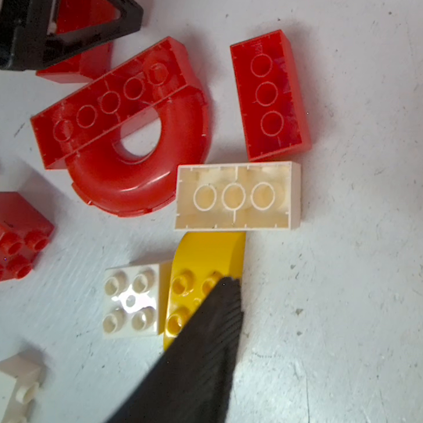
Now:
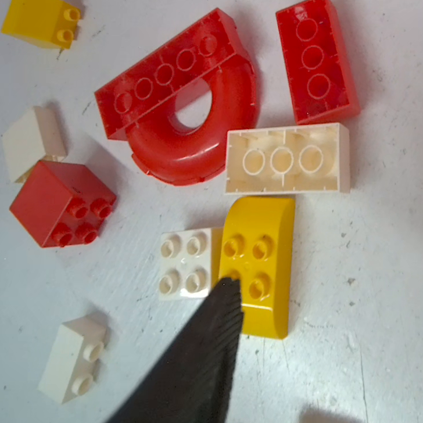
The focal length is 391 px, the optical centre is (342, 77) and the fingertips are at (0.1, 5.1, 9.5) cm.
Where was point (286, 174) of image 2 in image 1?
[237, 210]
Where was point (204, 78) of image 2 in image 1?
[153, 108]
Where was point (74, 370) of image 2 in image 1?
[6, 414]
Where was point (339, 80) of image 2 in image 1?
[292, 118]
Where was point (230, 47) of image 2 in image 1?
[181, 78]
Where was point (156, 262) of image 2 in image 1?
[98, 296]
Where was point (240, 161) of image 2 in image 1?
[190, 196]
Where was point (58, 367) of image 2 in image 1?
out of view
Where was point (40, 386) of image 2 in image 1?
out of view
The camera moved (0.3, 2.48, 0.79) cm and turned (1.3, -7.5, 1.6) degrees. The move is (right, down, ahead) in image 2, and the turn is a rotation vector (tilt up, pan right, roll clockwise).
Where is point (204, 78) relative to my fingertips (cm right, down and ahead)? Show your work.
Same point in image 1: (153, 108)
Lens distortion: small
Corrected for the turn = (153, 108) rotated by (-1.3, 7.5, -1.6) degrees = (213, 119)
Disparity in y = 119 − 78 = 41 px
Pixels from centre = 119 − 77 = 42 px
Depth = (focal length × move down − pixels from centre × move ahead) ÷ disparity = (391 × 2.48 − 42 × 0.79) ÷ 41 = (969.68 − 33.18) ÷ 41 = 936.5 ÷ 41 = 22.8 cm
Right of the camera = (x − centre x) × depth ÷ focal length = (204 − 342) × 22.8 ÷ 391 = -8.0 cm
Down from the camera = (y − centre y) × depth ÷ focal length = (78 − 77) × 22.8 ÷ 391 = 0.1 cm
From the fingertips = (right, down, depth) − fingertips = (-8.0, 0.1, 22.8) − (0.1, 5.1, 9.5) = (-8.1, -5.0, 13.3) cm
Between the fingers? no
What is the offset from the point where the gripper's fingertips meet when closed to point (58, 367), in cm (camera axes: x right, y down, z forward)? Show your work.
Same point in image 1: out of view, so can't triangulate
Depth by eye ≈ 21.5 cm
Right of the camera ≈ -15.6 cm
Down from the camera ≈ 14.9 cm
From the fingertips = (right, down, depth) − fingertips = (-15.6, 14.9, 21.5) − (0.1, 5.1, 9.5) = (-15.7, 9.8, 12.0) cm
Between the fingers? no
